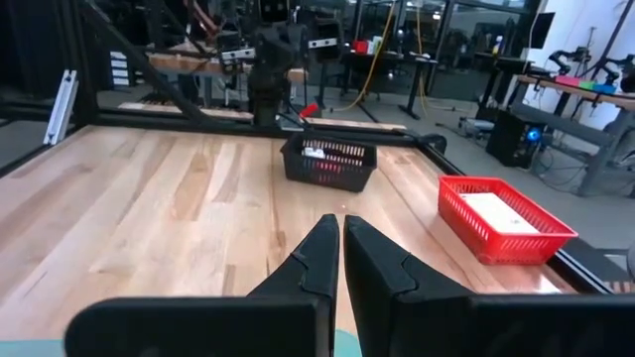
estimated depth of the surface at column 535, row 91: 346.8 centimeters
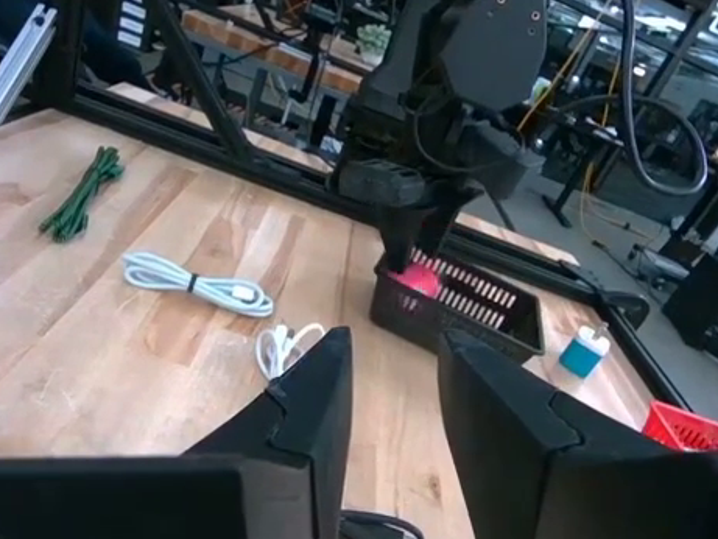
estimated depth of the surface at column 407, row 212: 39.3 centimeters
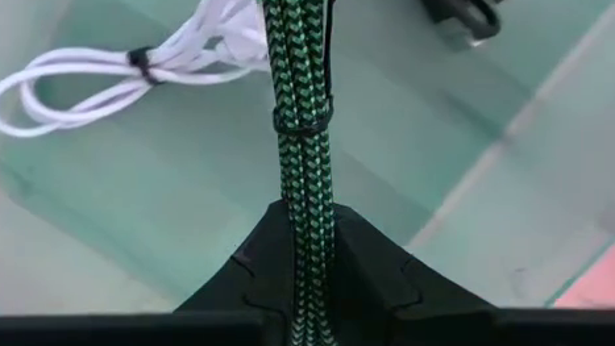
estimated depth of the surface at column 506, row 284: 19.2 centimeters
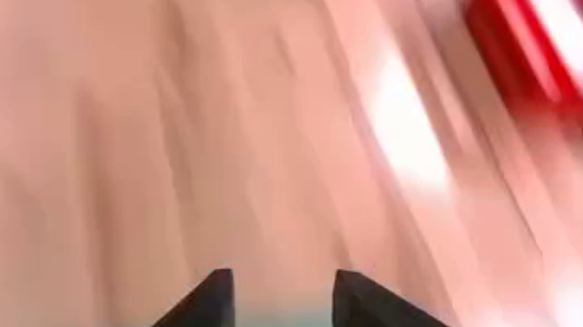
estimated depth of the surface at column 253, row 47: 32.8 centimeters
